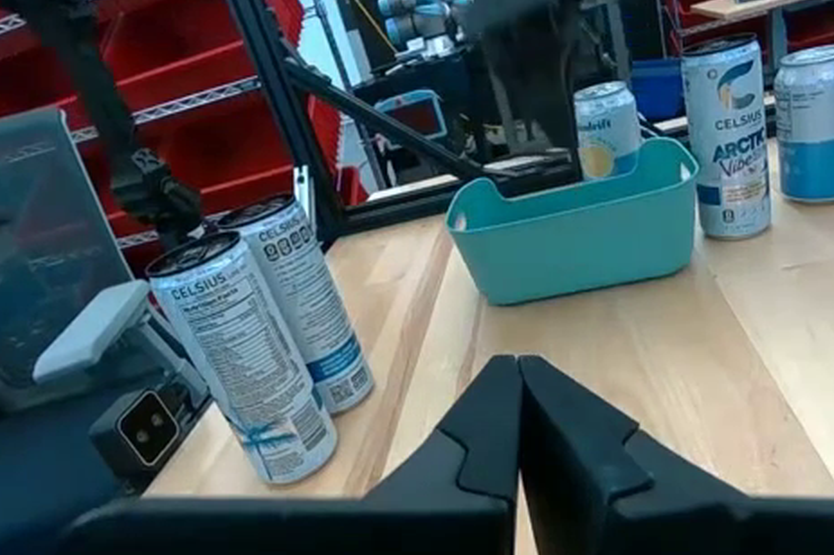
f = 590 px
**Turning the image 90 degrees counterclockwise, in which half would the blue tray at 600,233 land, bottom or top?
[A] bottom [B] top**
[B]

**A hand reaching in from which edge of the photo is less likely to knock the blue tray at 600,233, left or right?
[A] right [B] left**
[B]

